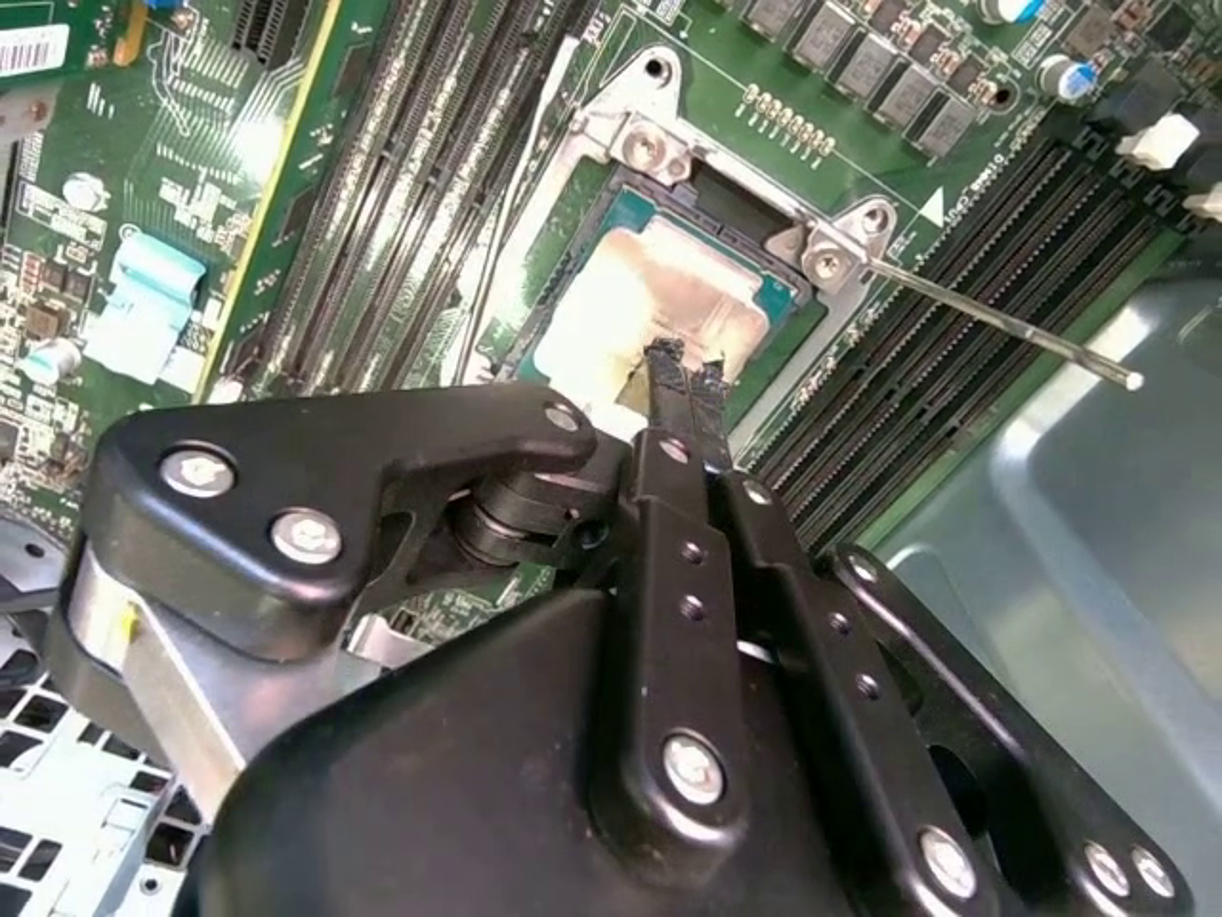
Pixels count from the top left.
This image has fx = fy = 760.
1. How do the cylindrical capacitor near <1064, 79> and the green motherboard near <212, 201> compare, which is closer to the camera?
In the depth comparison of the cylindrical capacitor near <1064, 79> and the green motherboard near <212, 201>, the closer one is the cylindrical capacitor.
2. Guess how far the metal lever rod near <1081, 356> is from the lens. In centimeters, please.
Along the camera's viewing axis, the metal lever rod near <1081, 356> is 11 cm out.
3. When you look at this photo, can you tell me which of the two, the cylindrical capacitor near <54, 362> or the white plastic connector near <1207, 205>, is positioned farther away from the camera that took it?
Ranking the cylindrical capacitor near <54, 362> and the white plastic connector near <1207, 205> by depth, the farther comes out as the cylindrical capacitor.
